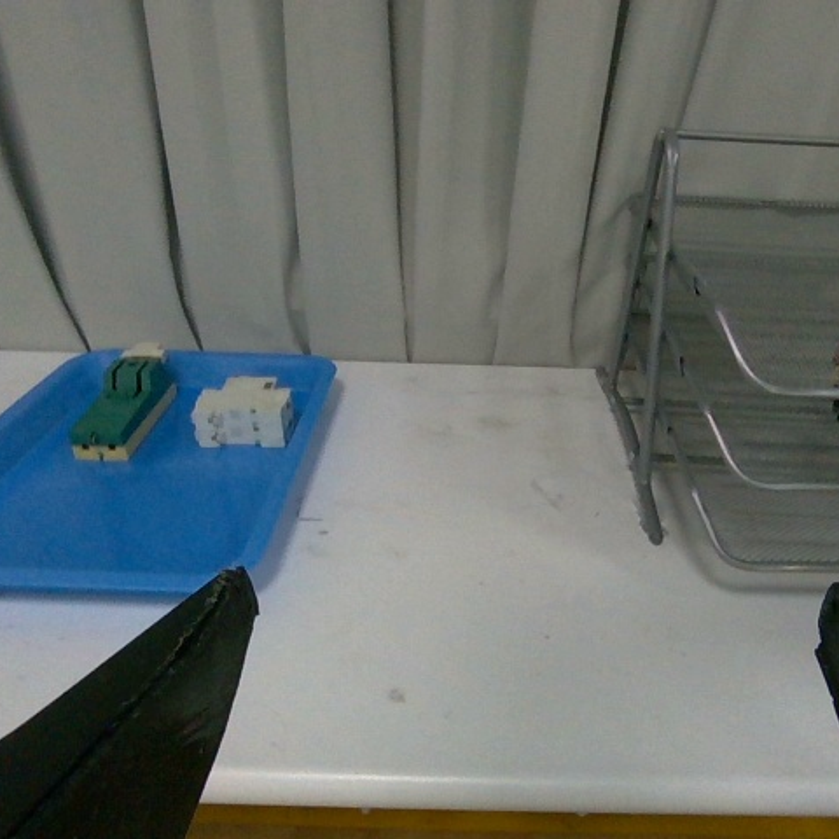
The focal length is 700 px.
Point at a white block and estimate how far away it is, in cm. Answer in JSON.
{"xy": [240, 415], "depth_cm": 59.4}
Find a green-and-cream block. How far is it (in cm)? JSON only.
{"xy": [123, 411], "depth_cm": 60.4}
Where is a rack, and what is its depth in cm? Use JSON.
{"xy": [656, 350], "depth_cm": 52.3}
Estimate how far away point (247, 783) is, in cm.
34.3
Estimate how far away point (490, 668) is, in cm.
40.8
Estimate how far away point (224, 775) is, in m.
0.35
